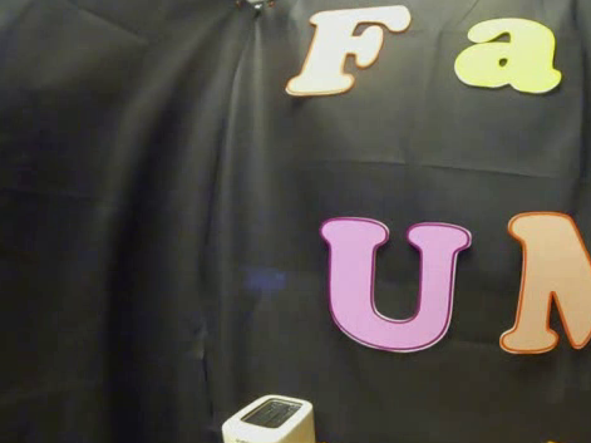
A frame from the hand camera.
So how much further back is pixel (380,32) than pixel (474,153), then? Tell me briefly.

Pixel (380,32) is 12.6 centimetres farther back.

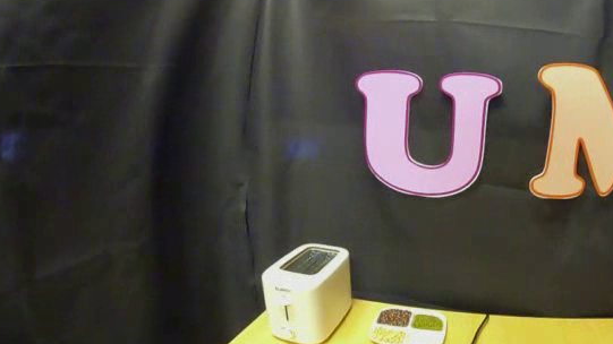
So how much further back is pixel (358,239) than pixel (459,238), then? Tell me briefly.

Pixel (358,239) is 11.3 centimetres farther back.

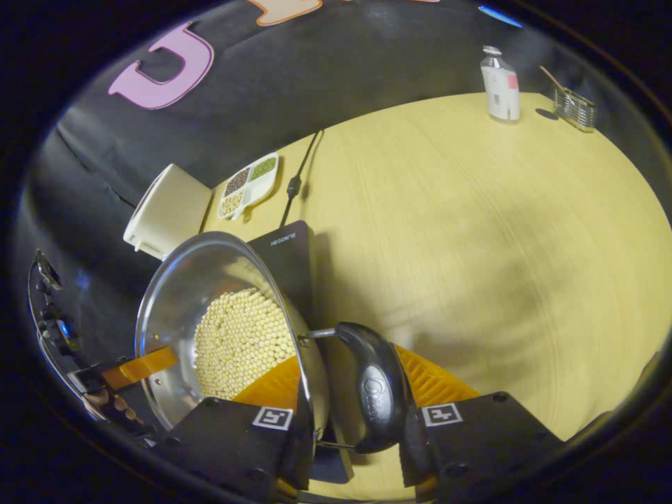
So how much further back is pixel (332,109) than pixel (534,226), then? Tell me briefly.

Pixel (332,109) is 24.2 centimetres farther back.

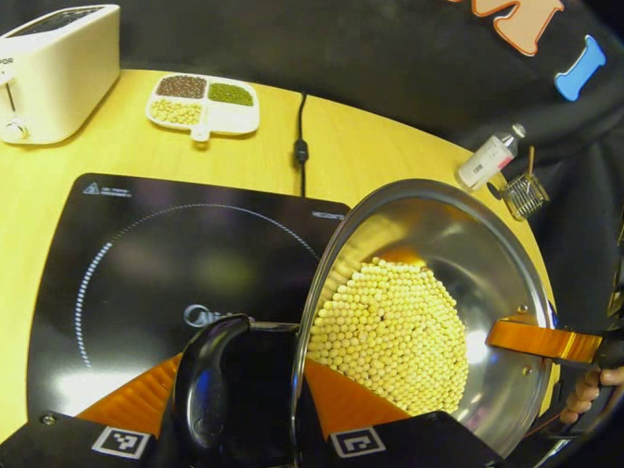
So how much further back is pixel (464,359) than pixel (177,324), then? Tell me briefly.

Pixel (464,359) is 4.7 centimetres farther back.

